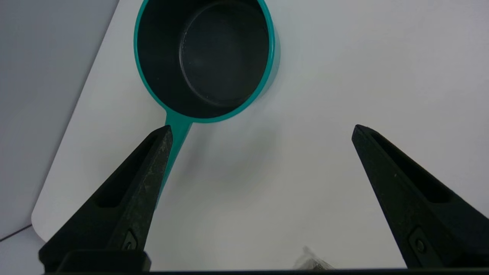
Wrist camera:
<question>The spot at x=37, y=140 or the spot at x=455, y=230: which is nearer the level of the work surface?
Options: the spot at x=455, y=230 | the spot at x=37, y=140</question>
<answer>the spot at x=37, y=140</answer>
